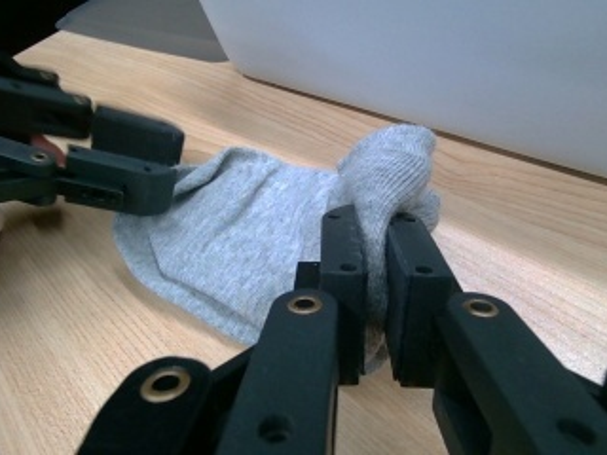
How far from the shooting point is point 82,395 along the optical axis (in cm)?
15.9

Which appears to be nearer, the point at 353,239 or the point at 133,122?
the point at 353,239

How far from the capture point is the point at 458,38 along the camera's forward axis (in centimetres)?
14.7

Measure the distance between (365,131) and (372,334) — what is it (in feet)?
0.46

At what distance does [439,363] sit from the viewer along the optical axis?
7.3 cm

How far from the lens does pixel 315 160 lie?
0.677 ft

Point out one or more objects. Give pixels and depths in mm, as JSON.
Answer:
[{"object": "grey sock", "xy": [257, 236], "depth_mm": 174}]

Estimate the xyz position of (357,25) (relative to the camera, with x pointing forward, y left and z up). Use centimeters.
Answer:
(17.6, -2.4, 8.7)

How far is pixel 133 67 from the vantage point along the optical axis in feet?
1.12

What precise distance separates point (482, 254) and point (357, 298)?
8.9 cm

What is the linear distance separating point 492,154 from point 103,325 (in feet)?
0.59

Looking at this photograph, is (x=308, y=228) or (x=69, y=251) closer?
(x=308, y=228)

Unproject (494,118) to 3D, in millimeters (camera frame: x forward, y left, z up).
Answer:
(162, -78, 44)

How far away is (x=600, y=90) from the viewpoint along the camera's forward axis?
125 millimetres

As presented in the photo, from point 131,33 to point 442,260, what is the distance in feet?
1.33

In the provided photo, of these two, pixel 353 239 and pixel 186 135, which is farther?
pixel 186 135

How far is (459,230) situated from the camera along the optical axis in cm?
15.6

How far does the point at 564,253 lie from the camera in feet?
0.45
